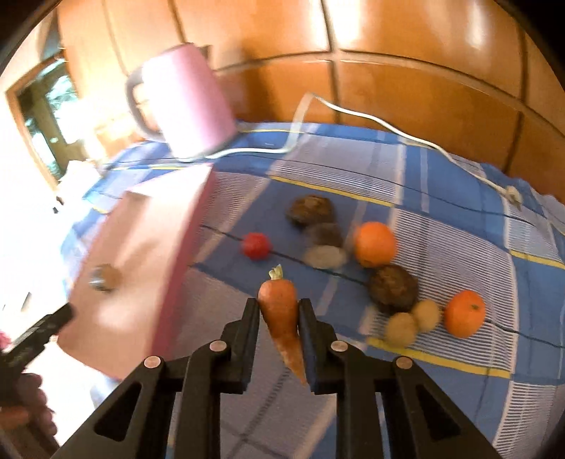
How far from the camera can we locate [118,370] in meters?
0.144

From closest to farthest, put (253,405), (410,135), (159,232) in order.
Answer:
1. (253,405)
2. (159,232)
3. (410,135)

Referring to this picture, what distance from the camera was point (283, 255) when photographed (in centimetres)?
20.8

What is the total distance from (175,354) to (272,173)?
255 mm

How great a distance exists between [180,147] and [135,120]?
0.125 meters

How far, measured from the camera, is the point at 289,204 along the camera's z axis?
0.823ft

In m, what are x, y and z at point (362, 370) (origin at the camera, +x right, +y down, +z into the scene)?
(0.029, 0.043, 0.062)

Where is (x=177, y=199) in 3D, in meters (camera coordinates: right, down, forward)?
(-0.151, -0.071, 0.300)

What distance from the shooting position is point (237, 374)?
2.57 inches

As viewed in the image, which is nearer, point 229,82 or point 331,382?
point 331,382

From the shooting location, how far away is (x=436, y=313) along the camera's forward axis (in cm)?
12.6

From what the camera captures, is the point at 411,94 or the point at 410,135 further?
the point at 410,135

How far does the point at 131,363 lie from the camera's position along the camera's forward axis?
150 millimetres

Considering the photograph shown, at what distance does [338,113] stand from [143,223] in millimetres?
415

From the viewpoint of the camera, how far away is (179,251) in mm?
197

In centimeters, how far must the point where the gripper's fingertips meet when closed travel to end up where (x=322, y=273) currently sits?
7.3

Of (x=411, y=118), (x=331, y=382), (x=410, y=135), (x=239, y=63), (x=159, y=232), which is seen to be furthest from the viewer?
(x=239, y=63)

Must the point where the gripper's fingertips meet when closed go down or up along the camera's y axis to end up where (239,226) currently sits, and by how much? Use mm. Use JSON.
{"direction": "up", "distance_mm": 59}

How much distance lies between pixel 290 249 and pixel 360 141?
24.9 cm

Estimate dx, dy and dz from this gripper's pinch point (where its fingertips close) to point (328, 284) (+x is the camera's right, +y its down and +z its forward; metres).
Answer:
(0.043, -0.004, 0.052)

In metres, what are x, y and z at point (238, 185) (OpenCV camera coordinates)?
(-0.054, -0.085, 0.291)

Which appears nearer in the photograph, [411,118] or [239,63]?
[411,118]

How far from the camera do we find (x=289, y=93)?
385 millimetres

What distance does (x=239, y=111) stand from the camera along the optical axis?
0.476 m

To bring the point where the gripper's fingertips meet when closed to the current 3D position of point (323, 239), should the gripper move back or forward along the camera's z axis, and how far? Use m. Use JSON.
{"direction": "forward", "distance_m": 0.045}

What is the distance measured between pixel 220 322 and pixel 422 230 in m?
0.221

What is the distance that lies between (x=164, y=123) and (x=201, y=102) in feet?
0.286
